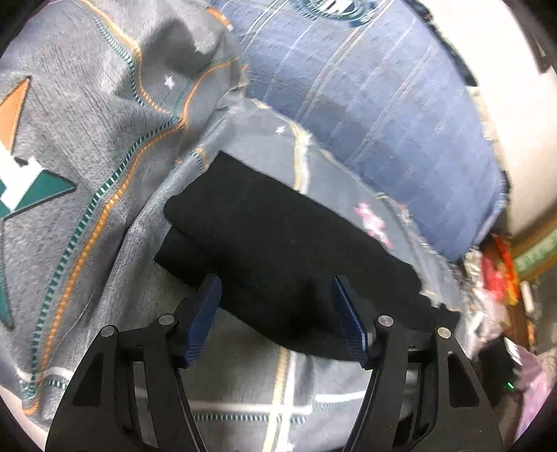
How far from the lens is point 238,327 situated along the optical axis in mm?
145

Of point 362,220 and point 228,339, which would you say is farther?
point 362,220

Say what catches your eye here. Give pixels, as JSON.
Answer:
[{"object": "white wall", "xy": [522, 122]}]

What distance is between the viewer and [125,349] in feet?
0.184

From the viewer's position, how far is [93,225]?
8.1 centimetres

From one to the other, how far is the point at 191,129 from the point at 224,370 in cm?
21.1

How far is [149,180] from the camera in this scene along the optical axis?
0.135 m

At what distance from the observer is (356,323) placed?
7.6 cm

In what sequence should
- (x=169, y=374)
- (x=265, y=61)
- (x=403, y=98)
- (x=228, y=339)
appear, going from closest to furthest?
(x=169, y=374)
(x=228, y=339)
(x=265, y=61)
(x=403, y=98)

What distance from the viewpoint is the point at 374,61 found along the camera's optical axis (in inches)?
11.85

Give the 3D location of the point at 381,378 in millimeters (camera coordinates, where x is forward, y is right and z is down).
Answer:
(46, 31, 45)

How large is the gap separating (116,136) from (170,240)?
81 mm

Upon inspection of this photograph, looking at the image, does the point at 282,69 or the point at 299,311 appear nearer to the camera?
the point at 299,311

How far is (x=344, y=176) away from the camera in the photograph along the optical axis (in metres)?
0.386

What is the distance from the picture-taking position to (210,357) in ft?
0.391

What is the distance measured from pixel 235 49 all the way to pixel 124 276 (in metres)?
0.325

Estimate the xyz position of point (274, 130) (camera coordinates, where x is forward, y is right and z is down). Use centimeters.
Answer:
(32.1, -0.3, -15.8)
